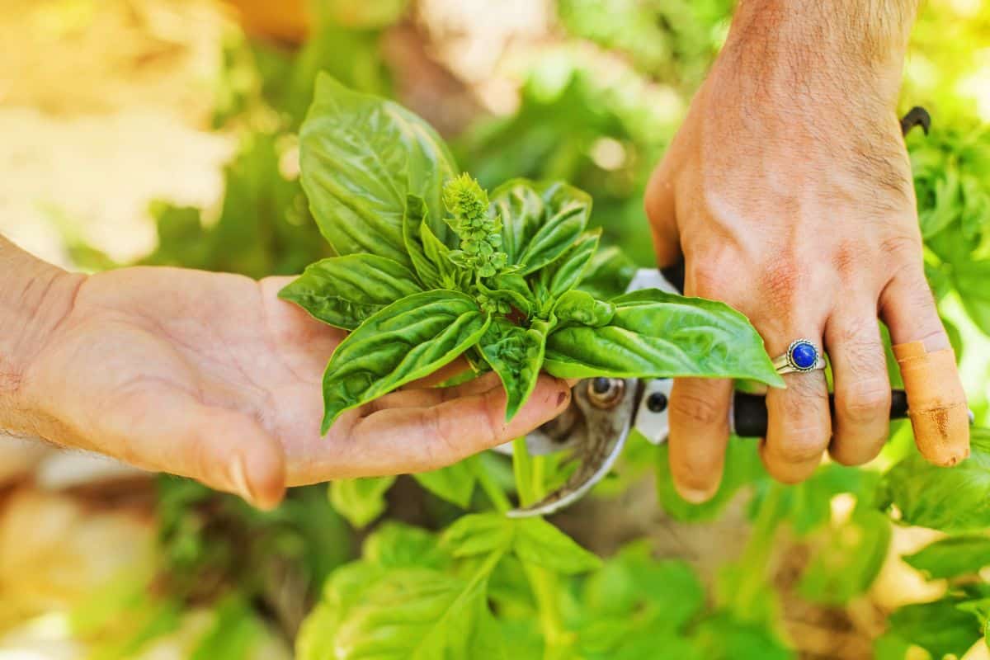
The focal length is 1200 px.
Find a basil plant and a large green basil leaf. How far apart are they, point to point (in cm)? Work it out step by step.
Basil plant: pixel (478, 272), depth ≈ 37.7 cm
Large green basil leaf: pixel (662, 342), depth ≈ 36.5 cm
Offset in the image plane ≈ 6.0 cm
Depth offset = 37.7 - 36.5 = 1.2 cm
Straight-line distance = √(offset in the image plane² + depth offset²) = √(6.0² + 1.2²) = 6.1 cm
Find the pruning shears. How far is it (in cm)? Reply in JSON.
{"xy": [640, 403], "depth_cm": 45.6}
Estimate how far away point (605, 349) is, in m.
0.37
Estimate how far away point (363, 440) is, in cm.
39.9
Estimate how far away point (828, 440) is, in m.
0.43
